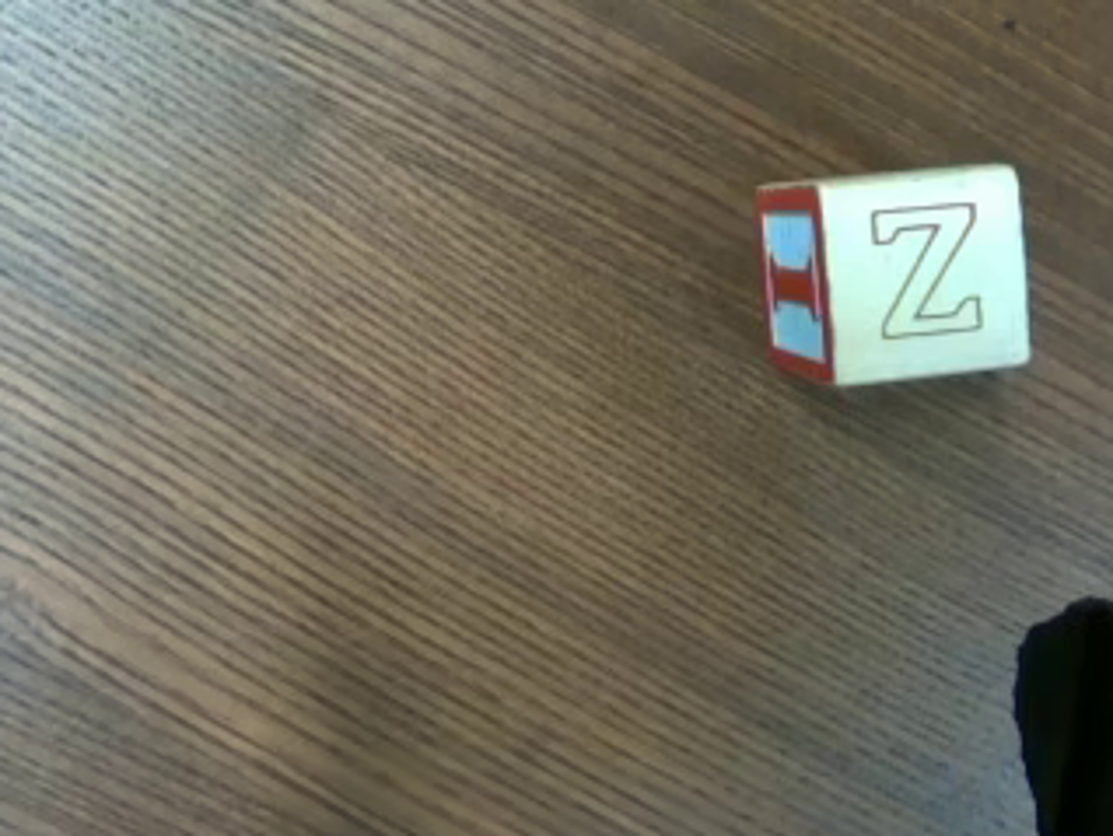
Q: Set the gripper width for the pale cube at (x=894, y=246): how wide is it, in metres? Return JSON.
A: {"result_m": 0.037}
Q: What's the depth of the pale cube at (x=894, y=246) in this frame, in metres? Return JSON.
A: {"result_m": 0.163}
